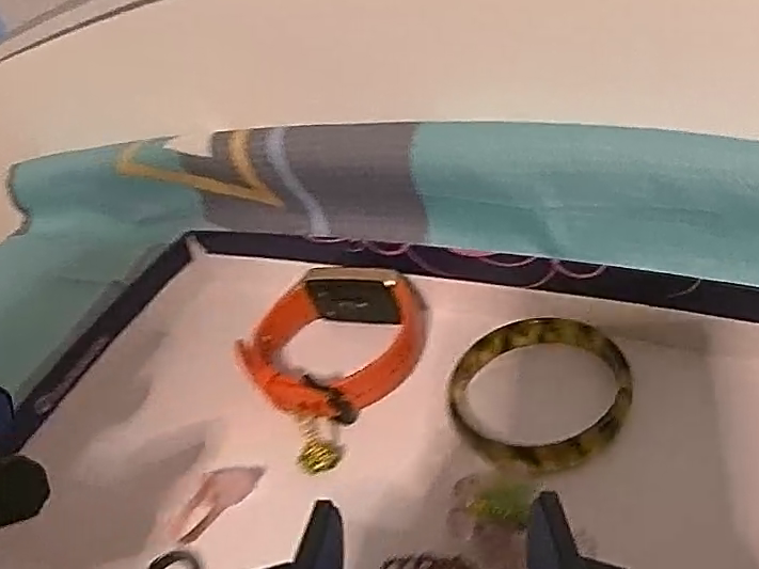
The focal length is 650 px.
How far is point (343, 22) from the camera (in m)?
0.29
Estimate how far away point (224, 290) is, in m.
0.31
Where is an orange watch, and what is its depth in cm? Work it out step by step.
Position in the image: (329, 296)
Edges: (281, 409), (404, 278)
Apparent span = sqrt((404 - 281)^2 + (409 - 278)^2) = 180 px
Real span ≈ 6.7 cm
Depth = focal length * real span / apparent span = 650 * 6.7 / 180 = 24.2 cm
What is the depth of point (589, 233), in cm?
27.7
